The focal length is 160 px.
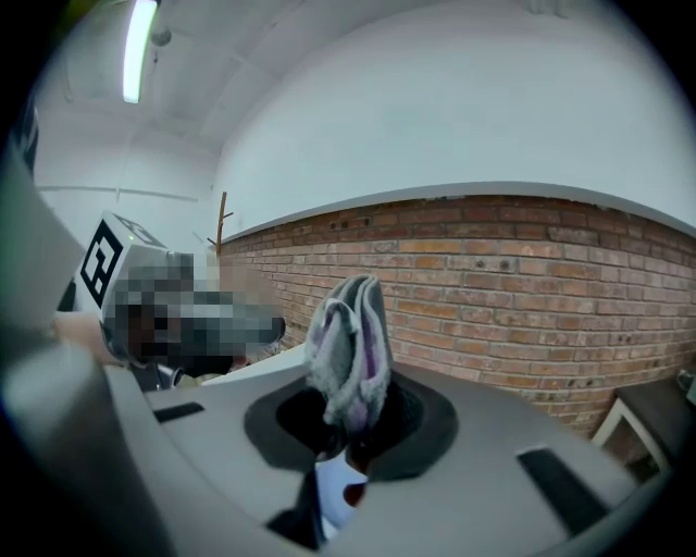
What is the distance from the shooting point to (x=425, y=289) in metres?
0.584

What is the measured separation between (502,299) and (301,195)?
93.5 centimetres

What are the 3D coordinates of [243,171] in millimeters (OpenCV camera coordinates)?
(-1025, -1007, 1211)

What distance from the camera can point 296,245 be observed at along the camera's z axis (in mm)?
985

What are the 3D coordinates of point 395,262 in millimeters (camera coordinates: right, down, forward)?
(170, -65, 645)

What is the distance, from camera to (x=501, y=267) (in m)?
0.437

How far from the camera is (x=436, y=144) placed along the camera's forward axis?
398 mm

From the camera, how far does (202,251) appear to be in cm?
214.9

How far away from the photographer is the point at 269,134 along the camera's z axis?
94.9 centimetres

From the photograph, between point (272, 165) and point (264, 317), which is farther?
point (272, 165)

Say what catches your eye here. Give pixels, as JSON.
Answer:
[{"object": "folded grey cloth", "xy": [349, 342]}]

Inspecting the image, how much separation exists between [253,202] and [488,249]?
54.73 inches

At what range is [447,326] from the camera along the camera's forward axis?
1.778ft

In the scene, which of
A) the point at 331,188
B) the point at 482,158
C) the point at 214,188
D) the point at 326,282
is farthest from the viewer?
the point at 214,188

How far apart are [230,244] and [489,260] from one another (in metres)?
2.404

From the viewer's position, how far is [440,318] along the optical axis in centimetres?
55.6

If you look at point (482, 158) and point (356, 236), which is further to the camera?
point (356, 236)

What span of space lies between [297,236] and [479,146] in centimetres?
97.0
